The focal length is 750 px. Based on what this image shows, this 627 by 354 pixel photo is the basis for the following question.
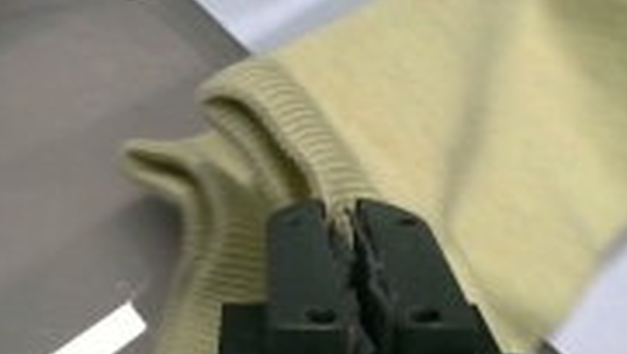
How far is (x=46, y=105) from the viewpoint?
0.518ft

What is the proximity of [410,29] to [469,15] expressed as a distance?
0.018 m

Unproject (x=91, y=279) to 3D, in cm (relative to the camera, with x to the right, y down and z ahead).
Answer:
(-4.2, 1.9, 14.0)

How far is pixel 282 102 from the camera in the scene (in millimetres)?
127

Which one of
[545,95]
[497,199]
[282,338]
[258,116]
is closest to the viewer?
[282,338]

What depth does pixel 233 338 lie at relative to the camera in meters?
0.081

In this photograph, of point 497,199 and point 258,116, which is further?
point 497,199

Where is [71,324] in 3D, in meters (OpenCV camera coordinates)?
(-0.044, 0.027, 0.133)

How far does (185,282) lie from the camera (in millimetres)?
134

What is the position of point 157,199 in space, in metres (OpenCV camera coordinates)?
(-0.033, 0.005, 0.155)

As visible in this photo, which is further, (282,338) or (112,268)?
(112,268)

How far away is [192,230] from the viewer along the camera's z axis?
0.138m

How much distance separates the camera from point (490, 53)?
191 millimetres

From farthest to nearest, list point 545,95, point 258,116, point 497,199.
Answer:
point 545,95
point 497,199
point 258,116

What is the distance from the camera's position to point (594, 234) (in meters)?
0.183

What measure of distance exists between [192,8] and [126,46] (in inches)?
0.86

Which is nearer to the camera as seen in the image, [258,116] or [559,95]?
[258,116]

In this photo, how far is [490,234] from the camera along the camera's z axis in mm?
166

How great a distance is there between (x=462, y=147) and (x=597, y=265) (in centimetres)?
4.8

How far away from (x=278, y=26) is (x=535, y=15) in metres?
0.066

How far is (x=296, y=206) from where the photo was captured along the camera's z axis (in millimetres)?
106
